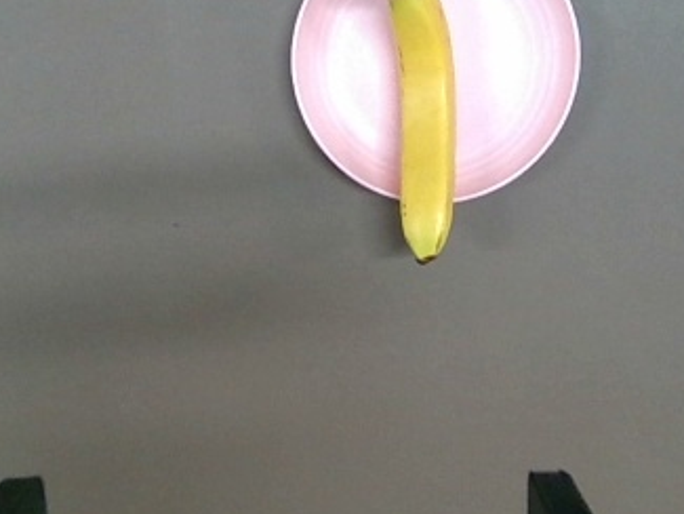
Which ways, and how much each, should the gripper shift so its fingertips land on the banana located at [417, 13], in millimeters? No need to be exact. It's 62 millimeters right, 130 millimeters up and 365 millimeters forward.
